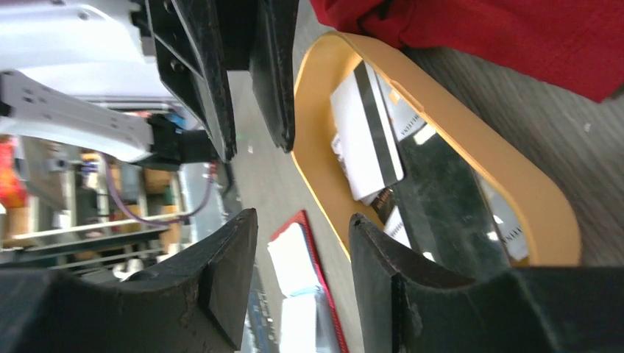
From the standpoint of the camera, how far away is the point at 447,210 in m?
0.163

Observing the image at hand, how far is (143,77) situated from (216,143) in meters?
0.775

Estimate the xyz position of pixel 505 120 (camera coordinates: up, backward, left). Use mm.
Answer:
(28, -149, -93)

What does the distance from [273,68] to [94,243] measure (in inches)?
167.14

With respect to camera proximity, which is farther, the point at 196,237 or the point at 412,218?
the point at 196,237

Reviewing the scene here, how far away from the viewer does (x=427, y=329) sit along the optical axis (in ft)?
0.183

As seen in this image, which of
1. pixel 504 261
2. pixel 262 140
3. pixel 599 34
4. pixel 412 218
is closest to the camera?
pixel 599 34

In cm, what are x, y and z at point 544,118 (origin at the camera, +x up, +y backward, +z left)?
(2.6, -13.4, -10.1)

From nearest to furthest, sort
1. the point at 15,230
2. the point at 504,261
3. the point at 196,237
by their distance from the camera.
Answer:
1. the point at 504,261
2. the point at 196,237
3. the point at 15,230

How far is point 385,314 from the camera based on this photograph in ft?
0.254

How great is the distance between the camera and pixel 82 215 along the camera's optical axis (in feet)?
11.691

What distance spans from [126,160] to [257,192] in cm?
22.5

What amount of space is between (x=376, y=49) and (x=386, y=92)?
0.028 meters

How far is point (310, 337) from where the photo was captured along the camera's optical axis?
11.63 inches

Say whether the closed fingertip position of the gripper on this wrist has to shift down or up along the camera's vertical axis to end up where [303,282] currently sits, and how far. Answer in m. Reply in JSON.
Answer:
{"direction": "down", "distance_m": 0.090}

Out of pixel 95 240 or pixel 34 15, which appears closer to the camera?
pixel 34 15

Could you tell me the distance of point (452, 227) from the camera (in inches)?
6.35

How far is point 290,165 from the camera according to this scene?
35.3 cm

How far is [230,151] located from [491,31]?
0.125 m

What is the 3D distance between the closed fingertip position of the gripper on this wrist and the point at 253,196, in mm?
329

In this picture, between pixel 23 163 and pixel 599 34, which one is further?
pixel 23 163

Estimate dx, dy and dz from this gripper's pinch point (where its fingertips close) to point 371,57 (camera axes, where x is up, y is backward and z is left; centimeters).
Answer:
(8.1, -1.4, -3.6)

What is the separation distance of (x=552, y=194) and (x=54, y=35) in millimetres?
340

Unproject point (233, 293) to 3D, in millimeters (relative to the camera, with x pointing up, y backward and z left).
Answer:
(-36, -100, 24)

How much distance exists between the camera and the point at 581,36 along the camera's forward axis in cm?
11.5

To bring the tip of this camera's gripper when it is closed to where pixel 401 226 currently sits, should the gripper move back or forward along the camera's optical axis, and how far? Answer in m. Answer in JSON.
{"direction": "forward", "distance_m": 0.044}

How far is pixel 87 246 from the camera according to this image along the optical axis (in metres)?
3.536
